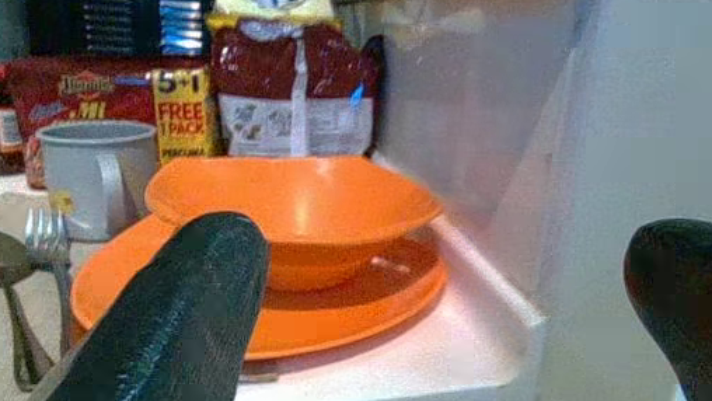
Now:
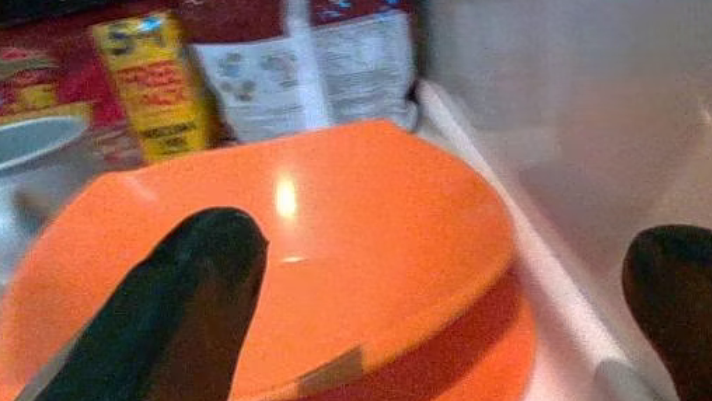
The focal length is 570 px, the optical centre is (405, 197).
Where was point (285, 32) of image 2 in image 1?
[288, 98]
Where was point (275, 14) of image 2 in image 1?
[283, 85]
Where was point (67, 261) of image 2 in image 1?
[167, 198]
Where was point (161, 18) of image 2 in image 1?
[199, 73]
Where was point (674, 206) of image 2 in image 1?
[514, 177]
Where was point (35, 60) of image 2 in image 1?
[100, 84]
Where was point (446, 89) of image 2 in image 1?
[391, 154]
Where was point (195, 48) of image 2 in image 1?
[221, 97]
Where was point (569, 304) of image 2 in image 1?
[464, 250]
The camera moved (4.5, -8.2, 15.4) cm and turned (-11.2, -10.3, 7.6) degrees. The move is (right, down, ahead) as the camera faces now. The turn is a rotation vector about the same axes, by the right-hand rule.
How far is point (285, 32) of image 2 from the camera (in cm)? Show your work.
Match in image 1: (288, 98)
Lens distortion: small
Without the rotation = (288, 98) rotated by (11.2, 10.3, -7.6) degrees = (369, -8)
Shift in x = 369 - 285 = 84 px
Pixels from centre = 369 - 405 = -36 px
Depth = (focal length * move right - pixels from centre * move ahead) / shift = (570 * 4.5 - (-36) * 15.4) / 84 = (2565 - (-554.4)) / 84 = 3119.4 / 84 = 37.1 cm
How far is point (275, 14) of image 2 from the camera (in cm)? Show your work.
Match in image 1: (283, 85)
Lens distortion: small
Without the rotation = (283, 85) rotated by (11.2, 10.3, -7.6) degrees = (362, -21)
Shift in x = 362 - 275 = 87 px
Pixels from centre = 362 - 405 = -43 px
Depth = (focal length * move right - pixels from centre * move ahead) / shift = (570 * 4.5 - (-43) * 15.4) / 87 = (2565 - (-662.2)) / 87 = 3227.2 / 87 = 37.1 cm
